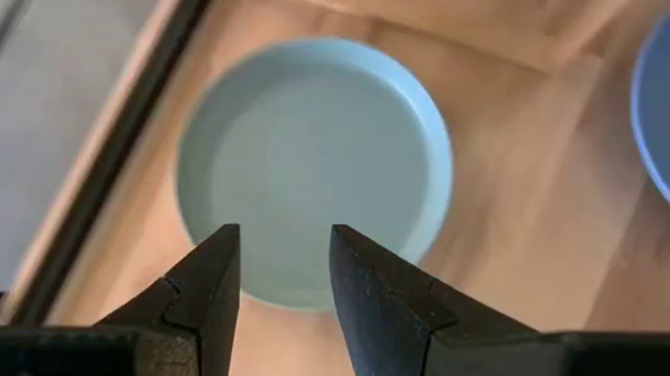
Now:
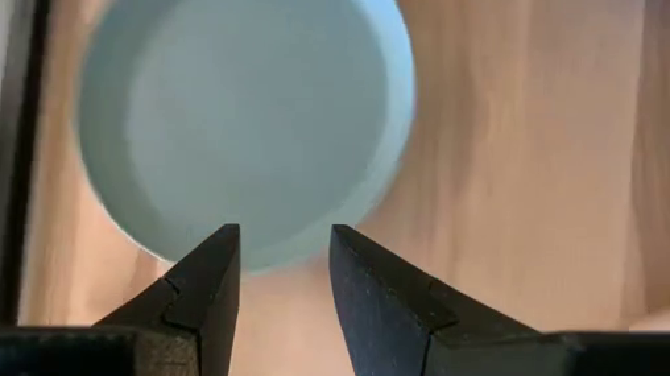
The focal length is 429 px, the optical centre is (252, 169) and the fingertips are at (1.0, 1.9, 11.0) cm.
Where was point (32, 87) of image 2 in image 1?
[144, 113]
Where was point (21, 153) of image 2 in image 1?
[119, 159]
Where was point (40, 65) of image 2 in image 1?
[158, 96]
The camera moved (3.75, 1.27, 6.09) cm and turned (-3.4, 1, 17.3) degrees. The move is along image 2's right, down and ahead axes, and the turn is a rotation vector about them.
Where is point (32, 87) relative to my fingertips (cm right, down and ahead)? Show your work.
In image 1: (144, 113)
Lens distortion: small
Corrected for the turn = (144, 113) rotated by (3.4, -1, -17.3) degrees = (120, 123)
Disparity in x = 120 - 32 = 88 px
Pixels from centre = 120 - 252 = -132 px
Depth = (focal length × move right - pixels from centre × move ahead) / disparity = (429 × 3.75 - (-132) × 6.09) / 88 = (1608.75 - (-803.88)) / 88 = 2412.63 / 88 = 27.4 cm
Right of the camera ≈ -14.2 cm
Down from the camera ≈ -5.3 cm
From the fingertips = (right, down, depth) - fingertips = (-14.2, -5.3, 27.4) - (1.0, 1.9, 11.0) = (-15.2, -7.2, 16.4) cm
Between the fingers? no
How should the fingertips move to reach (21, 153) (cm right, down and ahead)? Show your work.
In image 1: (119, 159)
Lens distortion: small
Corrected for the turn = (119, 159) rotated by (3.4, -1, -17.3) degrees = (110, 175)
Disparity in x = 110 - 21 = 89 px
Pixels from centre = 110 - 252 = -142 px
Depth = (focal length × move right - pixels from centre × move ahead) / disparity = (429 × 3.75 - (-142) × 6.09) / 89 = (1608.75 - (-864.78)) / 89 = 2473.53 / 89 = 27.8 cm
Right of the camera = (x - centre x) × depth / focal length = (21 - 252) × 27.8 / 429 = -15.0 cm
Down from the camera = (y - centre y) × depth / focal length = (153 - 169) × 27.8 / 429 = -1.0 cm
From the fingertips = (right, down, depth) - fingertips = (-15.0, -1.0, 27.8) - (1.0, 1.9, 11.0) = (-16.0, -2.9, 16.8) cm
Between the fingers? no
